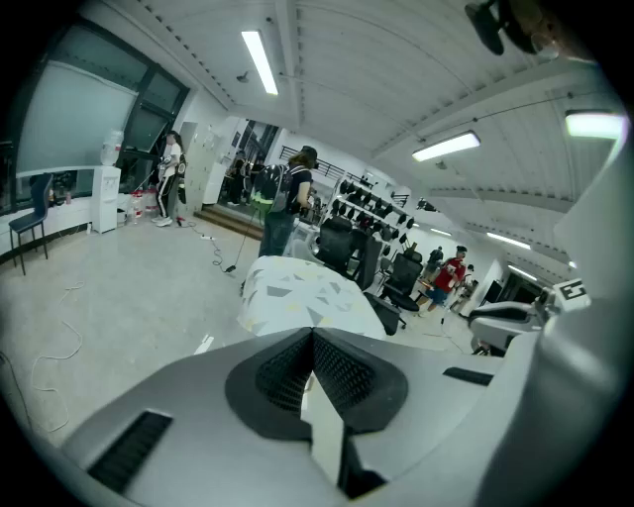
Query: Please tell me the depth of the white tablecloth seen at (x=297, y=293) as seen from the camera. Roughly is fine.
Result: About 0.6 meters.
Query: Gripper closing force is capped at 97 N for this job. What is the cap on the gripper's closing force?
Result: 97 N
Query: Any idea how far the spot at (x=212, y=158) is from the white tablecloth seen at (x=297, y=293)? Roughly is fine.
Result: About 3.7 meters.
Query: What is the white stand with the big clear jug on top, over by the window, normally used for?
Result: Dispensing drinking water
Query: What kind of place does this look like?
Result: A large indoor workshop or office
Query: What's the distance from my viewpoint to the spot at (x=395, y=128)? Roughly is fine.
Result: About 1.9 meters.
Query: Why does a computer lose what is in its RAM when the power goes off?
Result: Ordinary RAM is volatile, so it needs constant power to hold its data.
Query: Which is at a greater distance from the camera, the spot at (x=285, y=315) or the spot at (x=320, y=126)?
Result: The spot at (x=320, y=126).
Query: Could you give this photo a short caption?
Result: Gripper's view of a busy workspace
